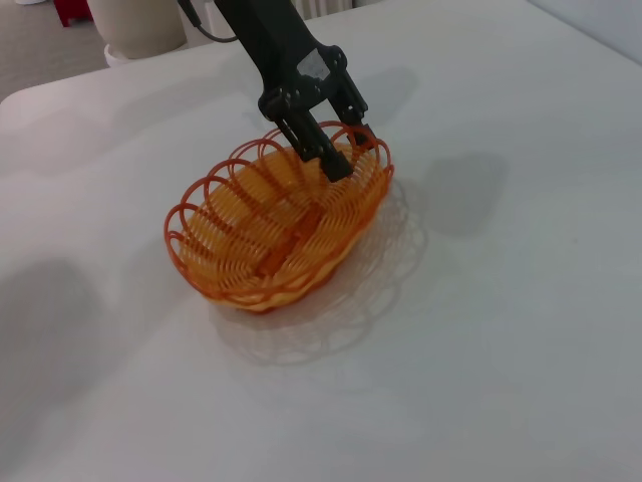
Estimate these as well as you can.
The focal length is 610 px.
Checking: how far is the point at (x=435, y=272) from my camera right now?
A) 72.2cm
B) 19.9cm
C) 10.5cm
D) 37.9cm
D) 37.9cm
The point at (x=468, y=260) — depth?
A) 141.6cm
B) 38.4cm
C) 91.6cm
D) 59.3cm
B) 38.4cm
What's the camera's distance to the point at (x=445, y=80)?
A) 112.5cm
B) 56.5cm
B) 56.5cm
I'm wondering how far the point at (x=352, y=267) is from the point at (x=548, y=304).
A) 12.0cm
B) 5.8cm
A) 12.0cm
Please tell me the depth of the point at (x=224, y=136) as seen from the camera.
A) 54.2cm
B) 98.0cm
A) 54.2cm
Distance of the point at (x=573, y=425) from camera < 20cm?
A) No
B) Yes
A) No
